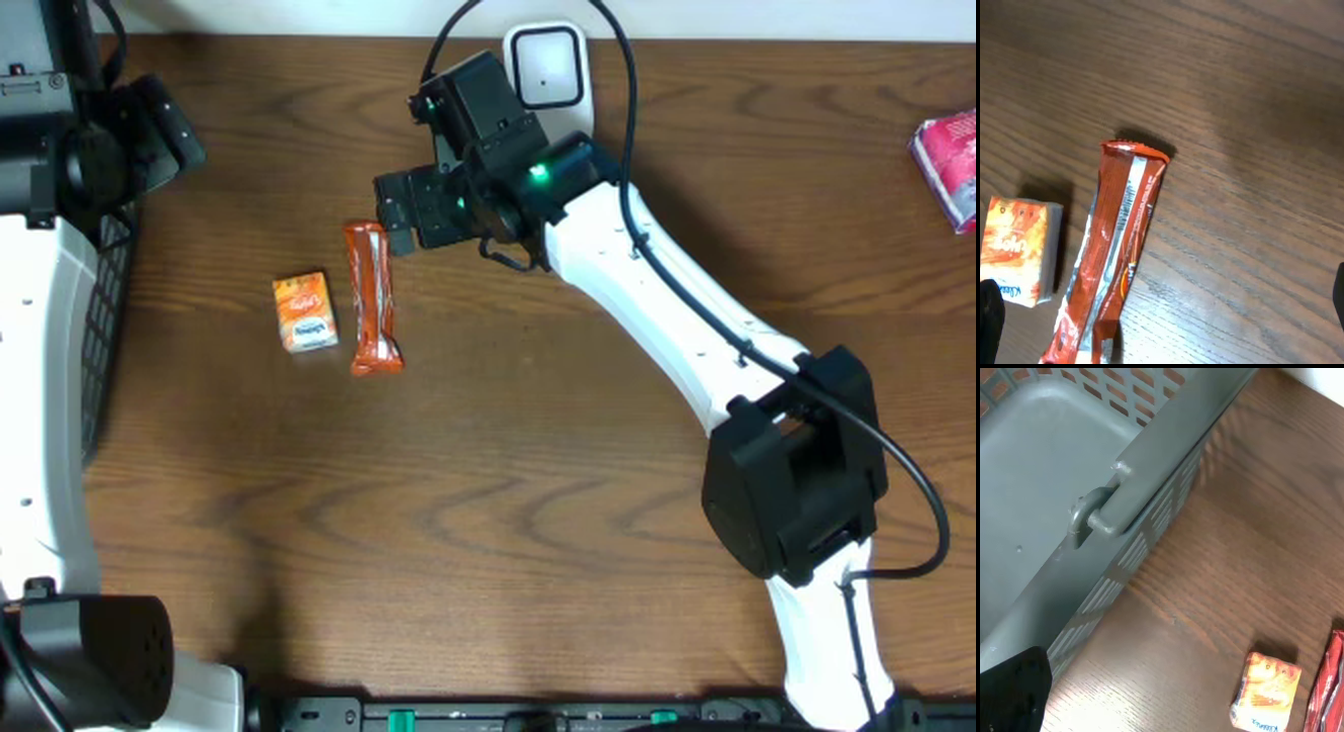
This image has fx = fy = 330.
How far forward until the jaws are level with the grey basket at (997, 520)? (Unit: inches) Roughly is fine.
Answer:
Approx. 11 in.
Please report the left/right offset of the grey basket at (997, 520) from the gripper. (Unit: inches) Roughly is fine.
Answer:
About 9 in to the left, I think.
